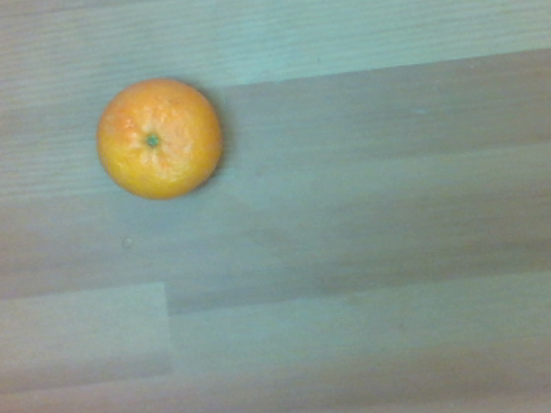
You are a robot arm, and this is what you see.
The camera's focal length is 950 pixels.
Operator: Hey, how wide's the tangerine located at 160,146? Use centimeters. Digits only.
Robot: 5.3
Operator: What's the depth of the tangerine located at 160,146 in this frame? Use centimeters. Digits only.
Robot: 40.5
